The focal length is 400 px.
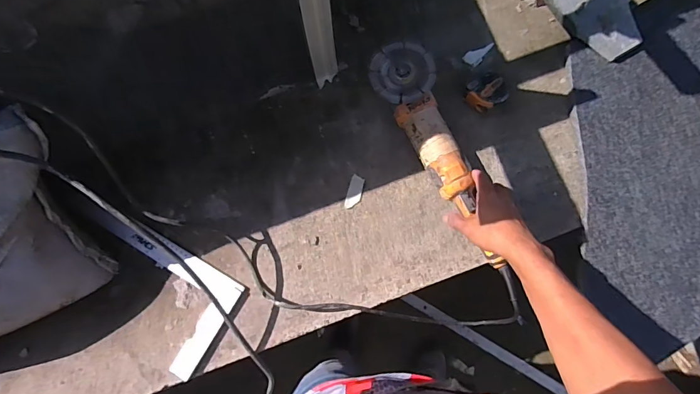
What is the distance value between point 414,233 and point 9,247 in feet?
1.960

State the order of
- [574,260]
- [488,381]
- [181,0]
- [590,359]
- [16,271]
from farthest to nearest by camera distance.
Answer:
[488,381] > [181,0] > [574,260] > [16,271] > [590,359]

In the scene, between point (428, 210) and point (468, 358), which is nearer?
point (428, 210)

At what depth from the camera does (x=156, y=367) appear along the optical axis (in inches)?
26.32

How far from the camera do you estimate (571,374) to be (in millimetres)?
407

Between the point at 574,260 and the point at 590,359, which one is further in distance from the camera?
the point at 574,260

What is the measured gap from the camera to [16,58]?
1.610 ft

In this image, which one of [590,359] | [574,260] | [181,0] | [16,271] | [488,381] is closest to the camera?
[590,359]

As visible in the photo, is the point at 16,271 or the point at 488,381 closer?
the point at 16,271

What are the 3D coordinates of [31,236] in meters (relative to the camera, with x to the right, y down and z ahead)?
(-0.457, 0.057, 0.581)

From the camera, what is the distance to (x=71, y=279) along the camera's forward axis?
637mm

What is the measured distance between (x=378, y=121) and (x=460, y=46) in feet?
0.723

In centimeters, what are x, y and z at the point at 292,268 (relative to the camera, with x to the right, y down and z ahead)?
(-9.9, 12.3, 69.2)

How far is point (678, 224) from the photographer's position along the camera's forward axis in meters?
0.656

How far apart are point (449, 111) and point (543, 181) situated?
8.24 inches

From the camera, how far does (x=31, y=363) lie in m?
0.693

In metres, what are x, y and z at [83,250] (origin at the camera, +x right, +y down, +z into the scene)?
(-0.428, 0.085, 0.650)

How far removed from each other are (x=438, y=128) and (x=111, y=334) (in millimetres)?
650

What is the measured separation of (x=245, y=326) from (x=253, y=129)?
352mm

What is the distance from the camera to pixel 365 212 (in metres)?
0.705

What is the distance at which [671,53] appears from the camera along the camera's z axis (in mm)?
733

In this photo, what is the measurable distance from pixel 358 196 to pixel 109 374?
0.510 m

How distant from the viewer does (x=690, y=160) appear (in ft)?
2.227
